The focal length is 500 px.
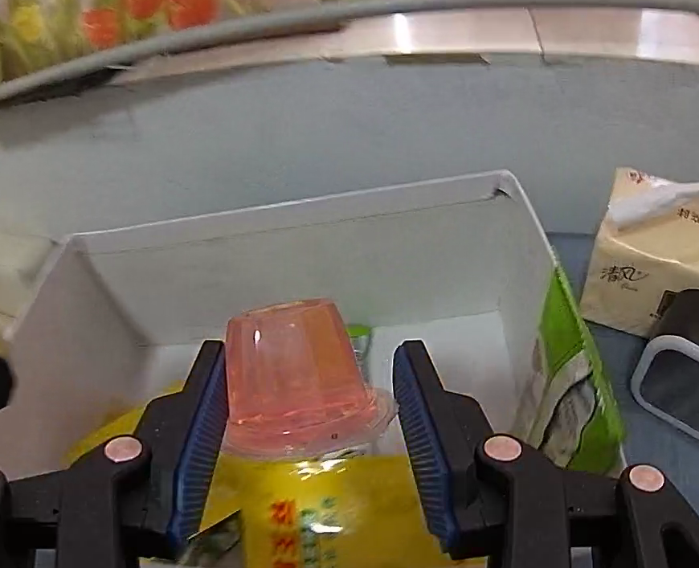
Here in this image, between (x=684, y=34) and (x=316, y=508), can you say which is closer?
(x=316, y=508)

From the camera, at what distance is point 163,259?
30.3 centimetres

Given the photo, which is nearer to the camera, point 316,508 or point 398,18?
point 316,508

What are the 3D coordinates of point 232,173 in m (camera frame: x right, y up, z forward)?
(-0.132, 0.124, 0.539)

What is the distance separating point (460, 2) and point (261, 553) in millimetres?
405

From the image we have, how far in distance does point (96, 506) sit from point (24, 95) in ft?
2.147

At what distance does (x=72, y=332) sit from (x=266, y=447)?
246 millimetres

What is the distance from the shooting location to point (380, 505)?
9.07 inches

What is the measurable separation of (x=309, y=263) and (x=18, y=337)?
182mm

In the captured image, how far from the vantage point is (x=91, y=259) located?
30.6cm

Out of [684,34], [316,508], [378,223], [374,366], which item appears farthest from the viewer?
[684,34]

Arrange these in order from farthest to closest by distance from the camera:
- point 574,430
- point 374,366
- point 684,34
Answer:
point 684,34 → point 374,366 → point 574,430

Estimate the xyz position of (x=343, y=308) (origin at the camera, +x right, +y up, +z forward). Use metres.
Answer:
(-0.004, -0.016, 0.332)

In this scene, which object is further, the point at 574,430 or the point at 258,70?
the point at 258,70

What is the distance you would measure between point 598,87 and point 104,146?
56.9 centimetres

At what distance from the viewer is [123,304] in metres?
0.338

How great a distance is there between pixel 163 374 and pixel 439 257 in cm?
22.0

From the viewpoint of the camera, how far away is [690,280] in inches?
9.71

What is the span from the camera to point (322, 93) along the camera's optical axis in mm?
442

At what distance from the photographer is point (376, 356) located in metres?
0.333

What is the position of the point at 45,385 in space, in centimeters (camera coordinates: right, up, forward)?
(-17.9, -6.6, 25.2)

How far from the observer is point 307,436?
3.95 inches

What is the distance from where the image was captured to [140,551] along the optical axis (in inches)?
2.70
